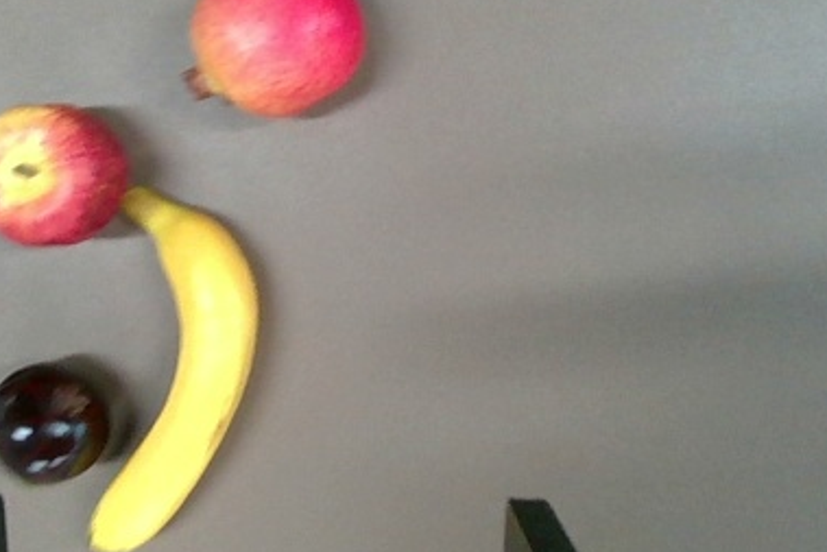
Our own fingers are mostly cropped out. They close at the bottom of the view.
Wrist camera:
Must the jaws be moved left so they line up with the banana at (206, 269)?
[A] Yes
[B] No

A

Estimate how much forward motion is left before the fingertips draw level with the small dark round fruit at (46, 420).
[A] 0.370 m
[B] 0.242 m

B

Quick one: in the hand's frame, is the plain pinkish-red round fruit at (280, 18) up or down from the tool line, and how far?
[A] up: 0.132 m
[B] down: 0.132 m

A

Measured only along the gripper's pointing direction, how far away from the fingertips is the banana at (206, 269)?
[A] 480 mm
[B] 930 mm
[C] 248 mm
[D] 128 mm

C

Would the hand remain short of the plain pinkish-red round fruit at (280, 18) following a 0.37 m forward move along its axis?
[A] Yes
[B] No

B

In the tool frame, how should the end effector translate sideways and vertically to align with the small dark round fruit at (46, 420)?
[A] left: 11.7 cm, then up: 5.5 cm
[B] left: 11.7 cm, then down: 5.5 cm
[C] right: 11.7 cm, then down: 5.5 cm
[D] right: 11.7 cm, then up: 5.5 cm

B

